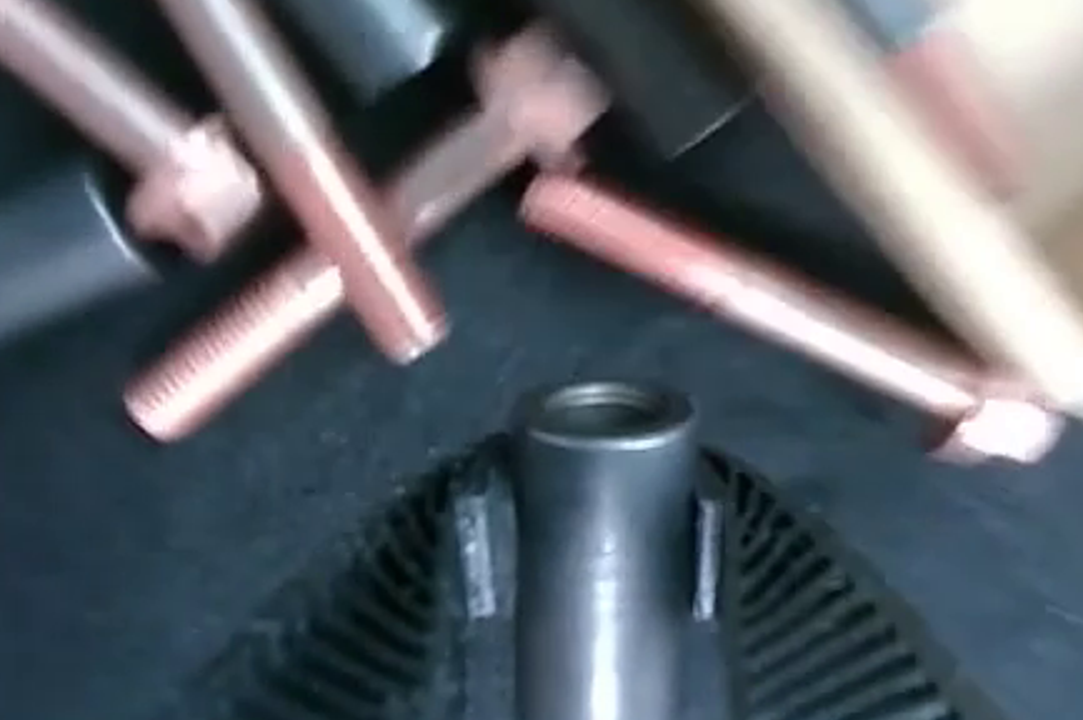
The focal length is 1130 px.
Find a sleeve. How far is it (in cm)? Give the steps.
Location: (604, 563)
Opposite edges: (516, 572), (694, 572)
Size in the image = 694 - 516 = 178 px
True size ≈ 1.9 cm
Depth = focal length × true size / size in the image = 1130 × 1.9 / 178 = 12.1 cm
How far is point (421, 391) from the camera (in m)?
0.171
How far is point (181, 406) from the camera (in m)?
0.155
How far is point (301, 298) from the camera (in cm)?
15.2
